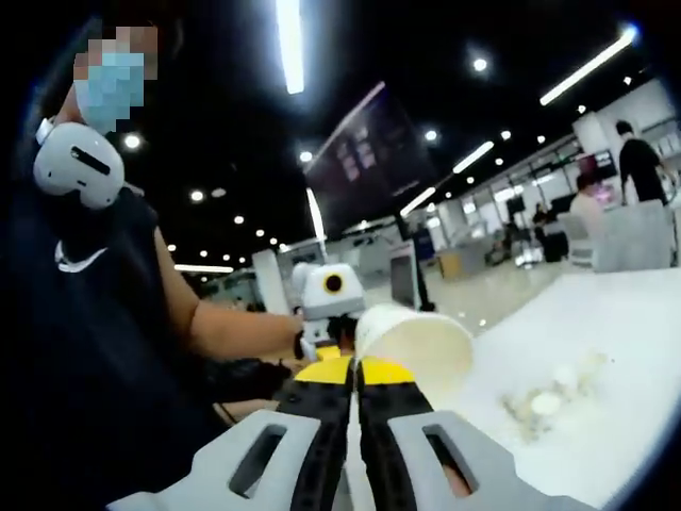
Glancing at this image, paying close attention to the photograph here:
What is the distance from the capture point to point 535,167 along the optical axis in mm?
3734

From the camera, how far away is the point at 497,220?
4633mm

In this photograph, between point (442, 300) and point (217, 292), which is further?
point (217, 292)

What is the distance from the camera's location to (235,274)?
19.334 feet

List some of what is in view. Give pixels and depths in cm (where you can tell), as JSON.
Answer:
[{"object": "white table", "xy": [617, 351]}, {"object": "cup", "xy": [413, 351], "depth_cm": 14.9}]

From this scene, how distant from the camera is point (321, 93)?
1.76m

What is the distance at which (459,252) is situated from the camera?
5.20 meters

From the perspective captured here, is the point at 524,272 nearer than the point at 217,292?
Yes

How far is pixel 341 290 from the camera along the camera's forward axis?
27.7 centimetres

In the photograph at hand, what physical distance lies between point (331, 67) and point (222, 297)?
6.03 m

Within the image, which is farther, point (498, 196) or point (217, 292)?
point (217, 292)

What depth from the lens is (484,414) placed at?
1.049 ft

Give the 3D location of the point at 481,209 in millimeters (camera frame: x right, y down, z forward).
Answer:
(3241, -1248, 4862)

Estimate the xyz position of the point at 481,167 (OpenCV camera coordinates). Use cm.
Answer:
(332.2, -233.9, 473.1)

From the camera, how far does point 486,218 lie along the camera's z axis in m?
4.80

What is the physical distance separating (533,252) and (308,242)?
6161mm

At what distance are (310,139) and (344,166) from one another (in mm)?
2161

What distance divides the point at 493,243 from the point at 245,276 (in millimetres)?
6726
